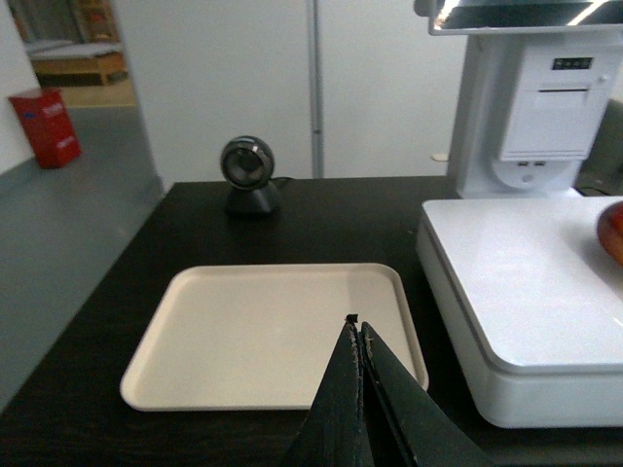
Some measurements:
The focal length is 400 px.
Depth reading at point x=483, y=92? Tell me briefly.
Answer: It's 20.8 inches away.
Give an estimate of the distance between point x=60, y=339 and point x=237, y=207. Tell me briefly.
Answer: ~12.6 inches
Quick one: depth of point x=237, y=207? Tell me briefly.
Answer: 26.4 inches, roughly.
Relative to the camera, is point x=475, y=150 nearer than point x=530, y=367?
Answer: no
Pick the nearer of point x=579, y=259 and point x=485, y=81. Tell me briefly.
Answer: That would be point x=579, y=259.
